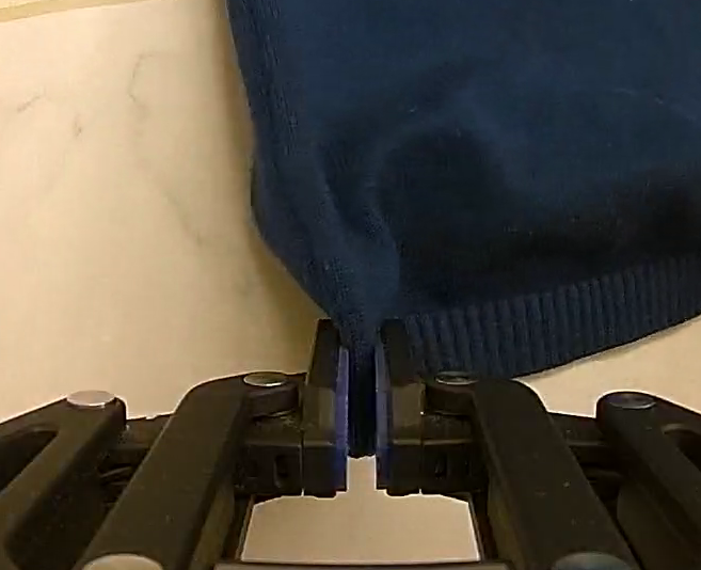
Between pixel (x=649, y=411) and pixel (x=142, y=104), the greater distance from the camera belongs to pixel (x=142, y=104).
In camera coordinates, pixel (x=510, y=50) has a depth of 19 centimeters.
The camera is separated from pixel (x=435, y=91) by 18 centimeters.
Taking depth into account, pixel (x=510, y=50) and pixel (x=649, y=411) are 12 centimeters apart.
Measured from the camera, pixel (x=607, y=75) is 20 centimeters away.
From the viewpoint of this photo, pixel (x=351, y=54) is 17 centimeters away.
Pixel (x=668, y=203) sits 19 centimeters from the camera.
